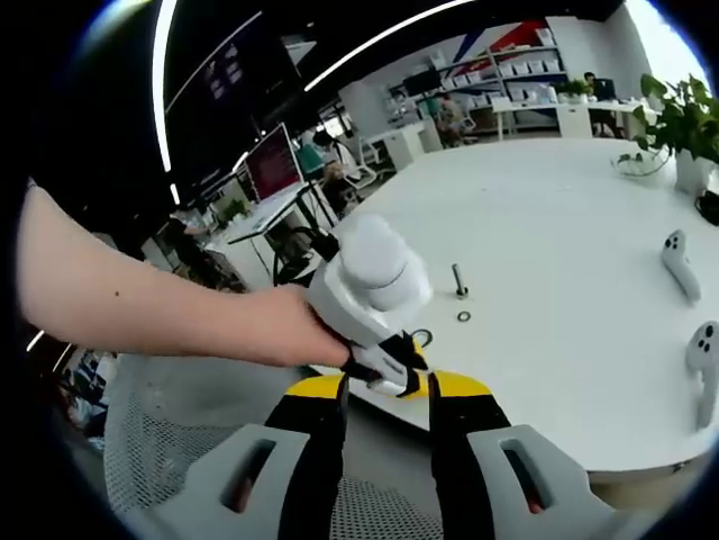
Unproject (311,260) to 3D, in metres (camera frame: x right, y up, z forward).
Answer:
(-0.194, 0.028, 0.692)

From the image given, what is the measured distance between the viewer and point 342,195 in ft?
8.314

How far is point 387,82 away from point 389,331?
568.5cm

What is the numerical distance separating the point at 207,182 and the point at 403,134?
4.000m

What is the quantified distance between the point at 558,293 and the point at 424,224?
36.8 cm

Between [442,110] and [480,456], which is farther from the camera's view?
[442,110]

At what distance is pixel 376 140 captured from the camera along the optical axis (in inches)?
133.87

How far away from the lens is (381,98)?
4.274 metres

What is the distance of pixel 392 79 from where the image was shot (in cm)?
394.8

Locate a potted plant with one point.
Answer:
(680, 124)

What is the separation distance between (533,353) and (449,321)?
12.8 centimetres

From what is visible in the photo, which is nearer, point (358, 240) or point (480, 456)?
point (480, 456)

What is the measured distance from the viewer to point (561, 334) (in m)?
0.217

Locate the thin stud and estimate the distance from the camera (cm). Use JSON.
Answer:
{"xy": [460, 279], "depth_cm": 32.3}

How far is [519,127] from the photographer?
3.499 m

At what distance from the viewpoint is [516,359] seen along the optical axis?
22.8 cm

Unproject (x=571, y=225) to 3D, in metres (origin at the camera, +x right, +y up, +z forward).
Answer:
(0.370, 0.084, 0.336)

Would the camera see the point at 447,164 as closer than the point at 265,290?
No

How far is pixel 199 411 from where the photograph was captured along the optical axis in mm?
350
